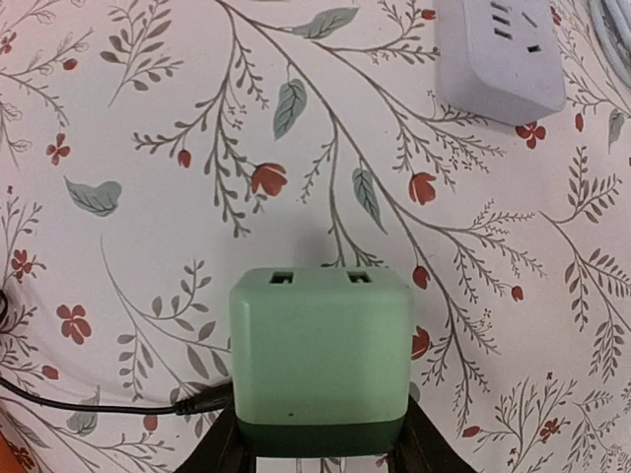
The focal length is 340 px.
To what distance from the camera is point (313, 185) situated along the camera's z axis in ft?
0.364

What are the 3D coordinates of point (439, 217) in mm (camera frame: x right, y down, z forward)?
(43, -6, 114)

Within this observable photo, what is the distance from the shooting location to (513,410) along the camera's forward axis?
11.6 cm

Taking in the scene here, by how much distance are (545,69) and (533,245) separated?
6.9 cm

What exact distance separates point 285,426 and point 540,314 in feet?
0.372

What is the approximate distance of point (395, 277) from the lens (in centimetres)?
7.6

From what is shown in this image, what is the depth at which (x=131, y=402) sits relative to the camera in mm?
104

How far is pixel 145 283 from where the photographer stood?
106 millimetres

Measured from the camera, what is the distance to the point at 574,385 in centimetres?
11.9

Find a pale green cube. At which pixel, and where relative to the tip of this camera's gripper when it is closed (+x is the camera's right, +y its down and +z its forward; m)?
(321, 356), offset (0.000, -0.028, -0.027)

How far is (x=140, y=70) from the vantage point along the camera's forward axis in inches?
4.19

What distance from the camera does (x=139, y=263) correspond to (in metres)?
0.106

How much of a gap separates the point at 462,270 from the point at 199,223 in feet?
0.309

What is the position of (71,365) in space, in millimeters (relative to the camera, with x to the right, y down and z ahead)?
(-98, 52, 103)

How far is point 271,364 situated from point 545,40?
0.457 ft
